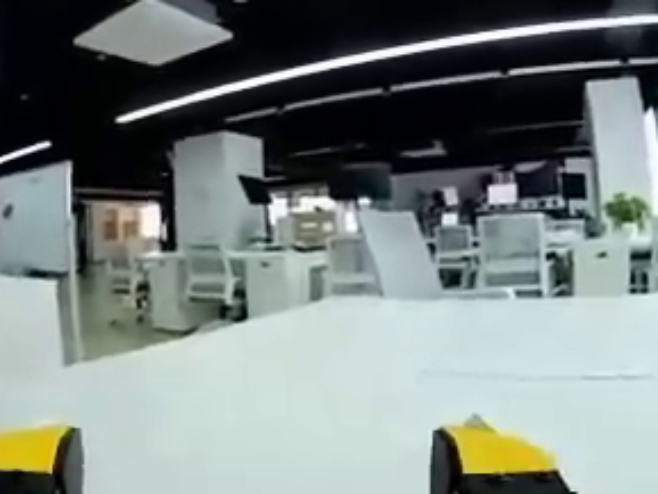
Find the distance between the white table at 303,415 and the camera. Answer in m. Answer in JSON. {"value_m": 0.5}
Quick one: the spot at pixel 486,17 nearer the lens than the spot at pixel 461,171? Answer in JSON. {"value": true}
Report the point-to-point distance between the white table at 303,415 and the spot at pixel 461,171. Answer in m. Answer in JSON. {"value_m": 5.8}
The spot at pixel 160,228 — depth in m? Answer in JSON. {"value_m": 5.4}
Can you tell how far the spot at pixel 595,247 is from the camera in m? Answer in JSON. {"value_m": 2.8}
